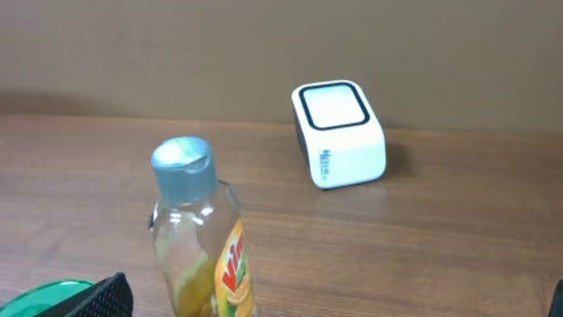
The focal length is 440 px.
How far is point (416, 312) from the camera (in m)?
0.33
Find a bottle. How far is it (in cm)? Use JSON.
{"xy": [198, 230], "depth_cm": 22.6}
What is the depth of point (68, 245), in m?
0.42
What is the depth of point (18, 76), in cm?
74.3
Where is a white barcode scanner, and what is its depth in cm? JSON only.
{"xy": [340, 134], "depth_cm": 48.1}
